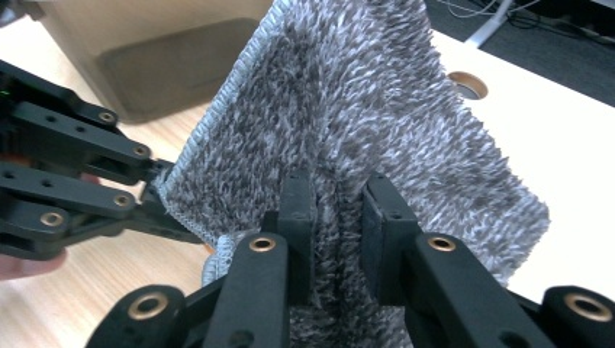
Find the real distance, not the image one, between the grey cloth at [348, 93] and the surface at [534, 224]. ~100 mm
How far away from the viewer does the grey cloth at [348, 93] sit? ~99 mm
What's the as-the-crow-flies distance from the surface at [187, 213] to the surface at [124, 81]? ~182 mm
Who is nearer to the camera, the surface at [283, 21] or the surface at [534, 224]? the surface at [283, 21]
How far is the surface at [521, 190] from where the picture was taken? ~132 mm
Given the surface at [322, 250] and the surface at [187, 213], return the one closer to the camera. the surface at [322, 250]
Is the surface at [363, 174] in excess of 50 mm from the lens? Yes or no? yes
